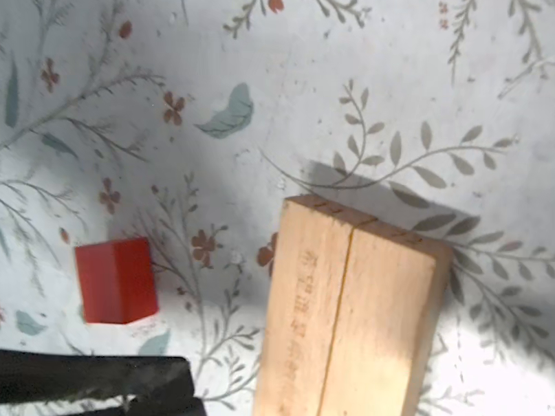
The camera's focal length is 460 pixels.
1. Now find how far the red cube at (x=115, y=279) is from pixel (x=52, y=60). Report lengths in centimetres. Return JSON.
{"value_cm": 10.3}
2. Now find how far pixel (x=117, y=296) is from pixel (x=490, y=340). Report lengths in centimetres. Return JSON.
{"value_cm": 14.0}
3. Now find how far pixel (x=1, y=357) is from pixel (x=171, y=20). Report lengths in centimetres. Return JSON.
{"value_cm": 11.4}
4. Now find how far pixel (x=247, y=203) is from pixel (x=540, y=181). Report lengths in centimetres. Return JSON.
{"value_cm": 9.7}
